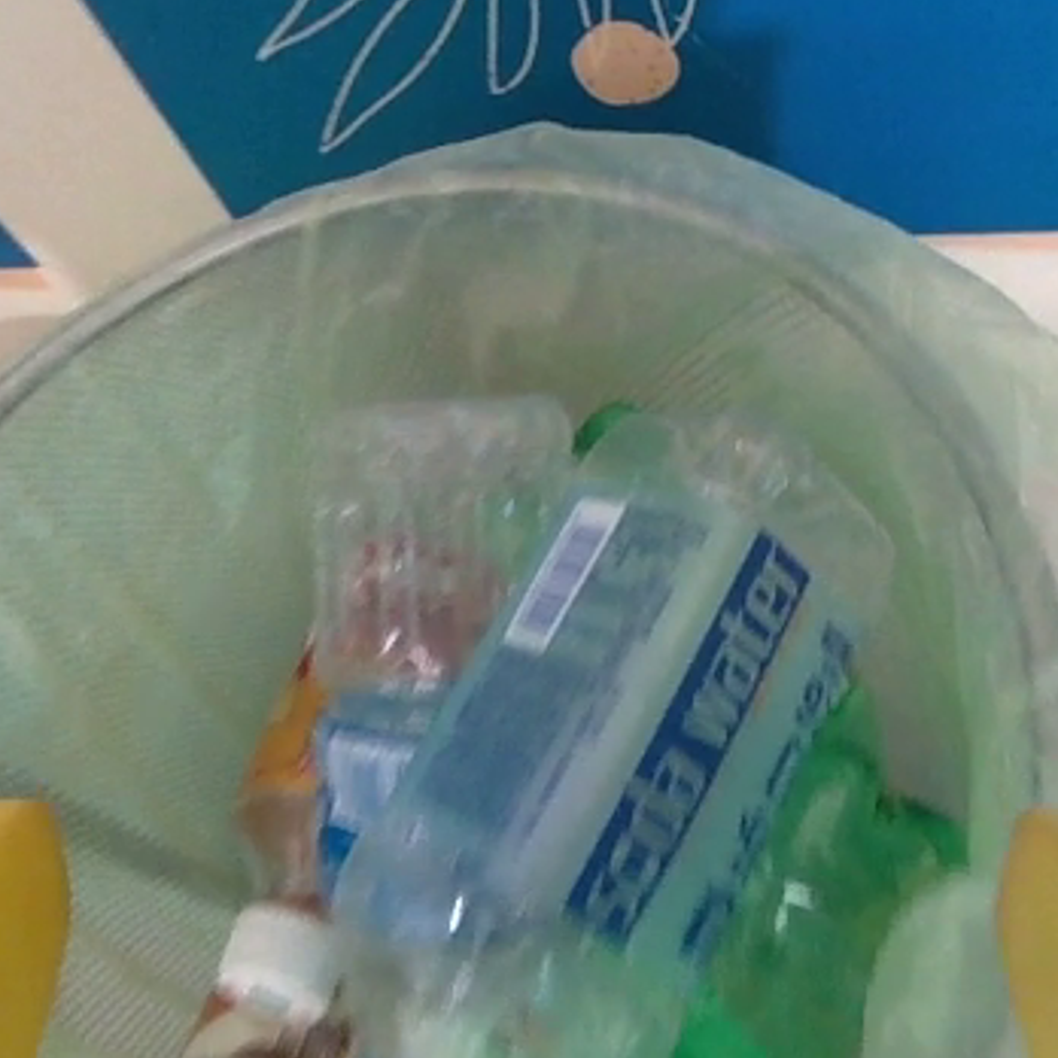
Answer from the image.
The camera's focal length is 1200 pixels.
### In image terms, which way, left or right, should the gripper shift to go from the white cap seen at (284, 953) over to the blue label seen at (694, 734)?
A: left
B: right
B

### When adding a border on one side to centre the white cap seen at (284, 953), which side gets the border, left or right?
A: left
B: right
A

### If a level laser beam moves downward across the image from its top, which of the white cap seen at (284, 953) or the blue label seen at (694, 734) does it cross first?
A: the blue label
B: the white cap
A

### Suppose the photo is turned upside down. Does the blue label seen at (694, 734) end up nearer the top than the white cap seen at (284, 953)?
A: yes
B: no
B

